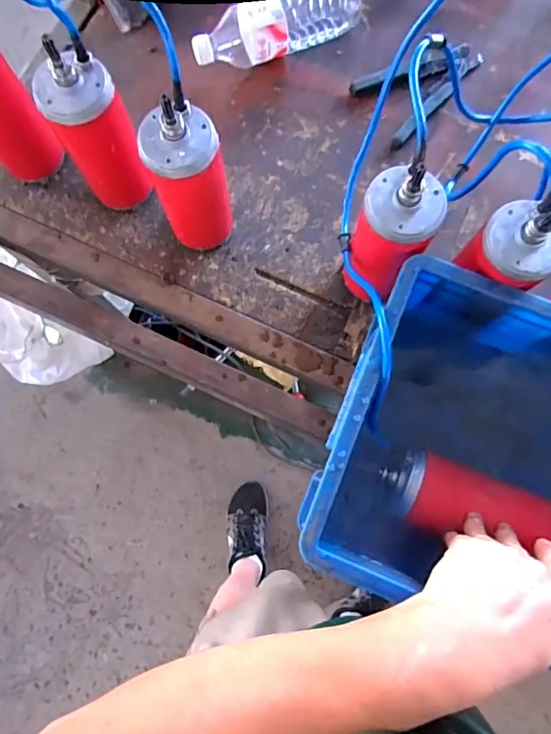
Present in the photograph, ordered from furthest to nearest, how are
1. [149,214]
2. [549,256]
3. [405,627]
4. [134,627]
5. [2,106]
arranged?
[134,627] → [149,214] → [2,106] → [549,256] → [405,627]

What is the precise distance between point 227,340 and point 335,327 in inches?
5.38

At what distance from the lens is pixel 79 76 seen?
43.8cm

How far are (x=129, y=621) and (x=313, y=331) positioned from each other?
104.7 centimetres

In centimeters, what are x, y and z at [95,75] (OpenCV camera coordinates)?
(-17.0, -27.6, 44.4)

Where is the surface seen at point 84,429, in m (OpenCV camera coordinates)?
(-0.536, 0.175, 1.317)

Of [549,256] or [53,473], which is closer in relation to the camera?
[549,256]

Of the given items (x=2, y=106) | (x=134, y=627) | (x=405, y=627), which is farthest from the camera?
(x=134, y=627)

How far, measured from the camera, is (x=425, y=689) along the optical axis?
0.284 m

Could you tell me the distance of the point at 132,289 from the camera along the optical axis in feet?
1.911

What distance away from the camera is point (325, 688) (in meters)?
0.277

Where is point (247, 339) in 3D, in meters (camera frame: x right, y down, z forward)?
(-0.034, -0.033, 0.571)

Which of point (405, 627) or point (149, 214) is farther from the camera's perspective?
point (149, 214)

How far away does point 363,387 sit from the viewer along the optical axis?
1.379 feet

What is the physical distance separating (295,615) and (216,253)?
450 mm

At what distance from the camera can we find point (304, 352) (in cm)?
57.4

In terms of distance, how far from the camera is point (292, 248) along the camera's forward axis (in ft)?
1.973

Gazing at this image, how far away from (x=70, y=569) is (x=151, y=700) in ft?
3.823

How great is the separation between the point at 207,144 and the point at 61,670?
1359 millimetres

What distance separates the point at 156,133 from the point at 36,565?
1.224m

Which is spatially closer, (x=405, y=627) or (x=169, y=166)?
(x=405, y=627)

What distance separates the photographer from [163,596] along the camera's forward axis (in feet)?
4.091

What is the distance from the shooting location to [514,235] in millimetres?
421
